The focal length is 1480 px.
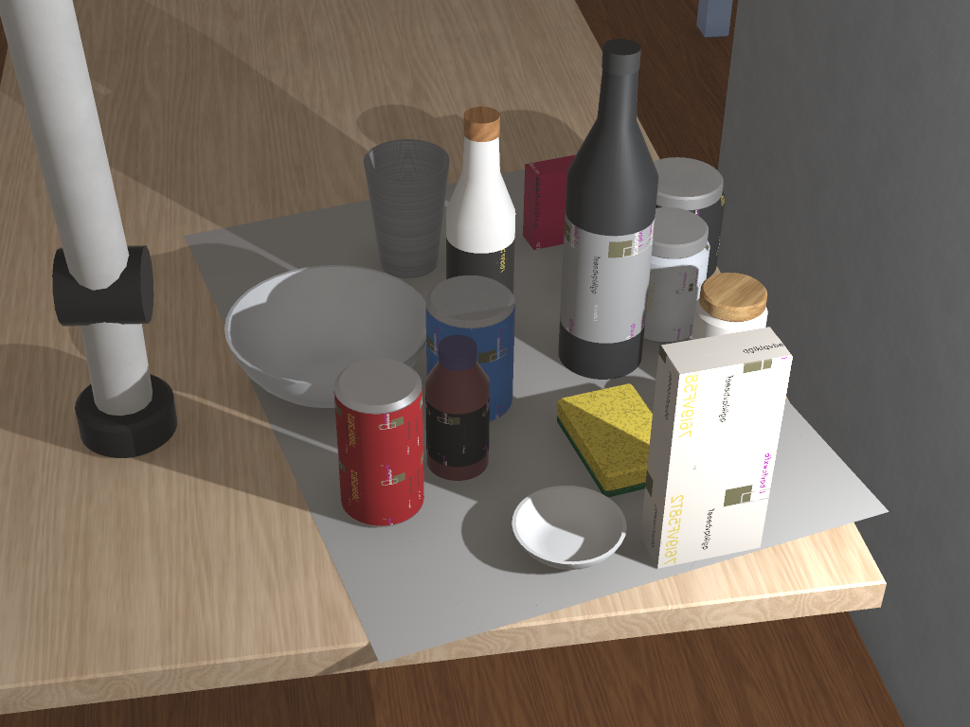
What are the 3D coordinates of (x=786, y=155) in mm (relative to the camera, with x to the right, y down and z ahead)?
(448, -308, 2199)

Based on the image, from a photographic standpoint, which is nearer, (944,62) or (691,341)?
(691,341)

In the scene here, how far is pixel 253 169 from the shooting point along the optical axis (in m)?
1.606

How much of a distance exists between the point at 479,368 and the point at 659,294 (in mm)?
232

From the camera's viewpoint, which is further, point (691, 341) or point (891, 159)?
point (891, 159)

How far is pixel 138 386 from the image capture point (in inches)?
47.46

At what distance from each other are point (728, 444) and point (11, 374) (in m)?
0.645

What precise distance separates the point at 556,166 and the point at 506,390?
0.296 metres

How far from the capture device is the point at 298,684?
2005 millimetres

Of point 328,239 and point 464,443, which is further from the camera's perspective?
point 328,239

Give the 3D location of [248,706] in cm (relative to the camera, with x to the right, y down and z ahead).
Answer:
(-31.5, 45.7, 197.4)

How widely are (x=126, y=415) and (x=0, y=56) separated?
8.522 feet

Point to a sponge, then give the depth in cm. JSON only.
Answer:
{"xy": [609, 436], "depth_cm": 121.4}

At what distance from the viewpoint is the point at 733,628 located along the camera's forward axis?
2096mm

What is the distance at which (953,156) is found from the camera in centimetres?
167.4

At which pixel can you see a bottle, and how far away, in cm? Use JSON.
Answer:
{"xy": [458, 412], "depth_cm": 116.2}

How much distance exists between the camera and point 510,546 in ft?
3.756

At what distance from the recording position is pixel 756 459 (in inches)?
42.76

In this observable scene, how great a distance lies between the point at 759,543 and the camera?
1.143m
